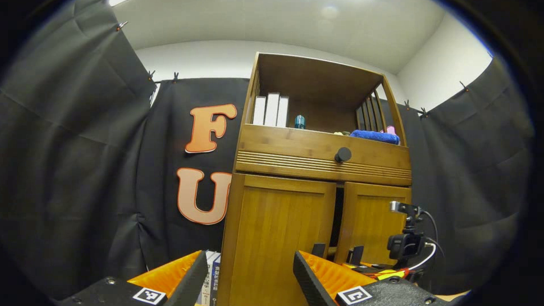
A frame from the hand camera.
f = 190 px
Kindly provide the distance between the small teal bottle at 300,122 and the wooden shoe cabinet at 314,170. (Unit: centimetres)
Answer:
38.0 cm
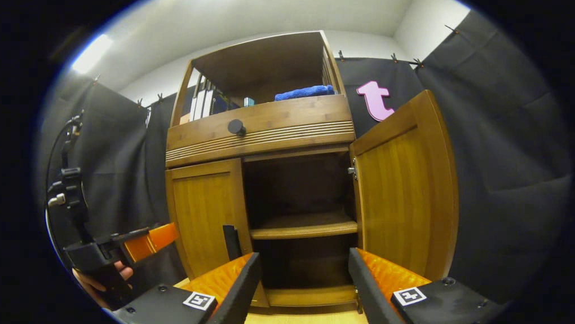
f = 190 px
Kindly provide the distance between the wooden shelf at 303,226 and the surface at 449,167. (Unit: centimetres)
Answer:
41.8 cm
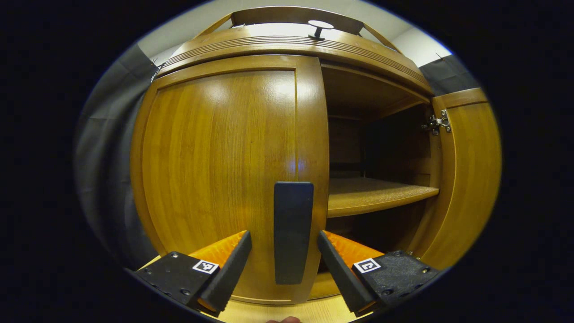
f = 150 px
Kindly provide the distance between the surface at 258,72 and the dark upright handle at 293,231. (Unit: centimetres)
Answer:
19.9 cm
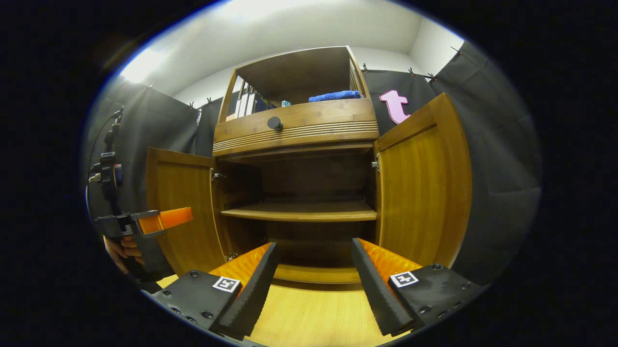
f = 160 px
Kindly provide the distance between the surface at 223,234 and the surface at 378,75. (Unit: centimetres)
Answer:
133.5 cm
